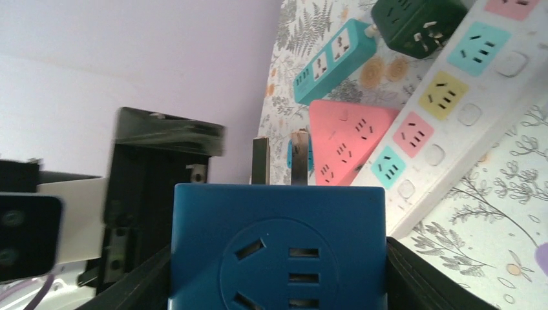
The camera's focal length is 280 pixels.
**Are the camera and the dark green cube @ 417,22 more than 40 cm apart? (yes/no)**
no

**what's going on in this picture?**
a blue block with socket slots is up close at the gripper, with several colourful power strips and socket blocks on a plant-patterned cloth behind it.

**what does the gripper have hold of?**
a blue block with socket slots

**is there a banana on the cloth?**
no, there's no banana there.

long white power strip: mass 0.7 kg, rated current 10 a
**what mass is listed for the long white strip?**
0.7 kg

